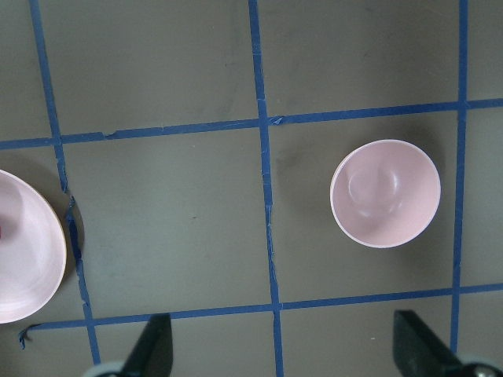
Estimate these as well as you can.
Distance from the end of the fingers to the small pink bowl at pixel x=385, y=188, please. I need it in mm. 316
